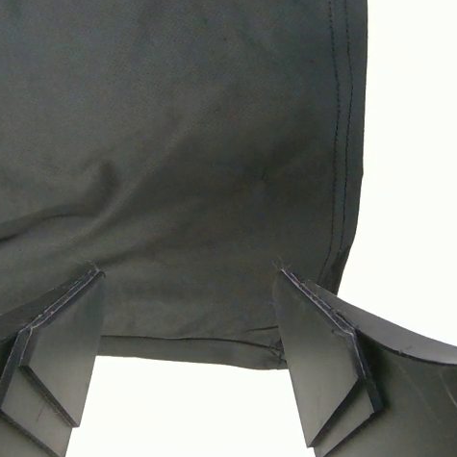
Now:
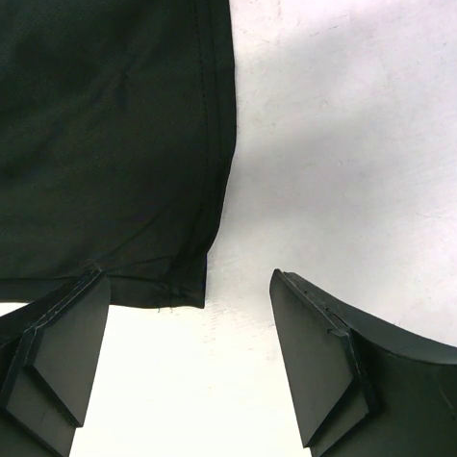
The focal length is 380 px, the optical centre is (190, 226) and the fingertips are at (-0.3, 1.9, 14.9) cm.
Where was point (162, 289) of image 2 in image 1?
[273, 354]
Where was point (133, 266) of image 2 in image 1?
[248, 332]
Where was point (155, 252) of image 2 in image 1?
[268, 321]
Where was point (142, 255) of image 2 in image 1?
[257, 323]
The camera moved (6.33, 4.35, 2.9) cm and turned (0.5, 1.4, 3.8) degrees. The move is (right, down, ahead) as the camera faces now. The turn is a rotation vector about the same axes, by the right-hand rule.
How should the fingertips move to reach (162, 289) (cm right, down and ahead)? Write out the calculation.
Same point in image 1: (273, 354)
Lens distortion: small
With the camera's turn undone = (273, 354) rotated by (-0.5, -1.4, -3.8) degrees = (272, 352)
Parallax in x = 272 - 162 = 110 px
Pixels from centre = 272 - 190 = 82 px
Depth = (focal length · move right - pixels from centre · move ahead) / parallax = (380 · 6.33 - 82 · 2.9) / 110 = (2405.4 - 237.8) / 110 = 2167.6 / 110 = 19.7 cm
Right of the camera = (x - centre x) · depth / focal length = (162 - 190) · 19.7 / 380 = -1.5 cm
Down from the camera = (y - centre y) · depth / focal length = (289 - 226) · 19.7 / 380 = 3.3 cm
From the fingertips = (right, down, depth) - fingertips = (-1.5, 3.3, 19.7) - (-0.3, 1.9, 14.9) = (-1.2, 1.4, 4.8) cm
Between the fingers? no
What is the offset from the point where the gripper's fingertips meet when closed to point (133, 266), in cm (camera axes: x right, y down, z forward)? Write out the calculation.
Same point in image 1: (248, 332)
Lens distortion: small
With the camera's turn undone = (248, 332) rotated by (-0.5, -1.4, -3.8) degrees = (246, 331)
Parallax in x = 246 - 133 = 113 px
Pixels from centre = 246 - 190 = 56 px
Depth = (focal length · move right - pixels from centre · move ahead) / parallax = (380 · 6.33 - 56 · 2.9) / 113 = (2405.4 - 162.4) / 113 = 2243 / 113 = 19.8 cm
Right of the camera = (x - centre x) · depth / focal length = (133 - 190) · 19.8 / 380 = -3.0 cm
Down from the camera = (y - centre y) · depth / focal length = (266 - 226) · 19.8 / 380 = 2.1 cm
From the fingertips = (right, down, depth) - fingertips = (-3.0, 2.1, 19.8) - (-0.3, 1.9, 14.9) = (-2.7, 0.2, 4.9) cm
Between the fingers? no
